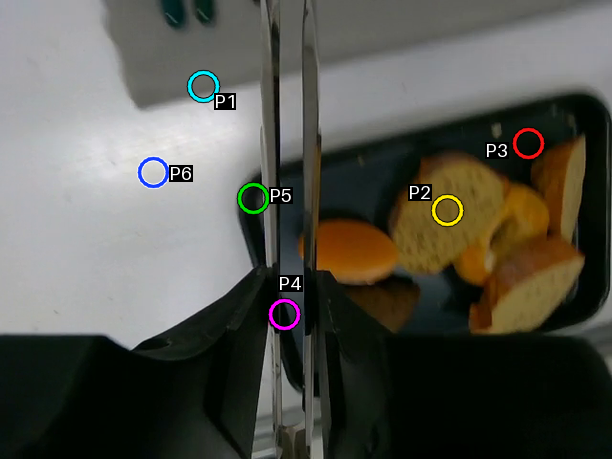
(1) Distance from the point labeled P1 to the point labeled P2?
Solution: 22.5 centimetres
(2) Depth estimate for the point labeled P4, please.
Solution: 36.7 centimetres
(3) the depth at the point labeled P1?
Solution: 29.6 centimetres
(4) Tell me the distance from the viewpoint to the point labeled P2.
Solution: 31.9 centimetres
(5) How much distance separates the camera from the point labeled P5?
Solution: 32.7 centimetres
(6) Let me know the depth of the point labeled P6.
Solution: 32.0 centimetres
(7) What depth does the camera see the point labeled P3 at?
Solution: 35.0 centimetres
